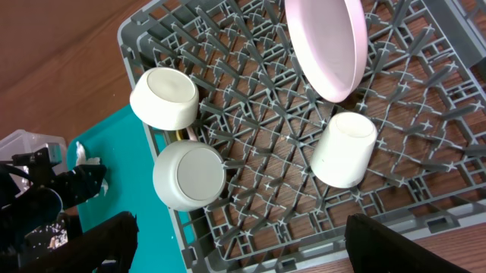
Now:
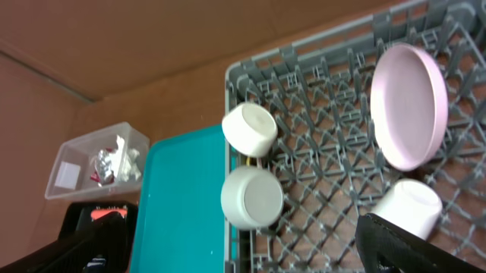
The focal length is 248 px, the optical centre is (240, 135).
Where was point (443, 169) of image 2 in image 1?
[373, 88]
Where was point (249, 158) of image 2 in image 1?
[177, 130]
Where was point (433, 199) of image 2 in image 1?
[367, 129]
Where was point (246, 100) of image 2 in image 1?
[156, 62]
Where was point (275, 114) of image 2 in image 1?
[191, 72]
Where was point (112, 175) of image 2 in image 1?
hidden
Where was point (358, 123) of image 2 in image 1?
[282, 58]
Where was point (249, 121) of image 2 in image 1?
[159, 92]
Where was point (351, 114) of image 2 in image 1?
[273, 50]
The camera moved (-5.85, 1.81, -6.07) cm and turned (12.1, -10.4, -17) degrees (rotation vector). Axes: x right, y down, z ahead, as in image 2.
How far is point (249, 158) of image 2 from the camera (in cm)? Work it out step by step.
Match in image 1: (177, 130)
Lens distortion: small
Corrected for the turn = (177, 130) rotated by (-12.1, 10.4, 17) degrees = (219, 170)
Disparity in x = 219 - 249 = -30 px
Pixels from centre = 219 - 240 = -21 px
Depth = (focal length * move right - pixels from centre * move ahead) / disparity = (248 * (-5.85) - (-21) * (-6.07)) / (-30) = (-1450.8 - 127.47) / (-30) = -1578.27 / (-30) = 52.6 cm
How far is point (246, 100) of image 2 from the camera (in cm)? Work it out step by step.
Match in image 1: (156, 62)
Lens distortion: small
Corrected for the turn = (156, 62) rotated by (-12.1, 10.4, 17) degrees = (221, 104)
Disparity in x = 221 - 246 = -25 px
Pixels from centre = 221 - 240 = -19 px
Depth = (focal length * move right - pixels from centre * move ahead) / disparity = (248 * (-5.85) - (-19) * (-6.07)) / (-25) = (-1450.8 - 115.33) / (-25) = -1566.13 / (-25) = 62.6 cm
